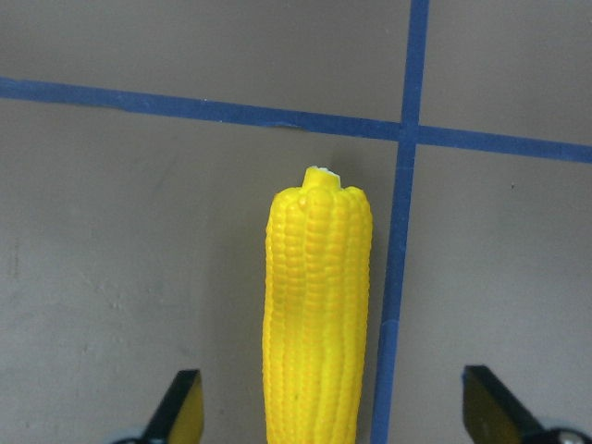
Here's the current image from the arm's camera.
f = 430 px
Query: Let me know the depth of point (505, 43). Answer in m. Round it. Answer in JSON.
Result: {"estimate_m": 0.23}
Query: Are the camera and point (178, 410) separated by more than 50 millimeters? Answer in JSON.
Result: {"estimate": true}
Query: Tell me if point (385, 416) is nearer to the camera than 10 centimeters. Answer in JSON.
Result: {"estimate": false}
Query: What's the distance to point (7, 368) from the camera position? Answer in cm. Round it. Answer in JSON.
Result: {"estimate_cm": 21}
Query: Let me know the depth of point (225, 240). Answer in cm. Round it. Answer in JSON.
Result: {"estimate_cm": 22}
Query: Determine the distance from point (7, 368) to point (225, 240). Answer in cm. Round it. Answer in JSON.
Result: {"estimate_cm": 13}
